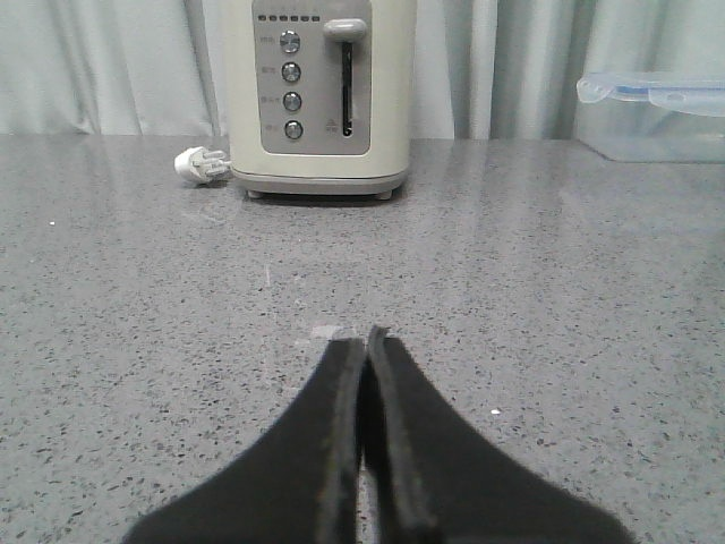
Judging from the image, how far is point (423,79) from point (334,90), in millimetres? 278 mm
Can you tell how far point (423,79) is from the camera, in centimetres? 65.4 cm
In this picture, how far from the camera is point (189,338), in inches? 10.9 in
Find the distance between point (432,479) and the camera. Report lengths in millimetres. 66 mm
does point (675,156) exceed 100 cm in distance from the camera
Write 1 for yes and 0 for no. 0
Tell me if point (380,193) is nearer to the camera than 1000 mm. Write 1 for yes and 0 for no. 1
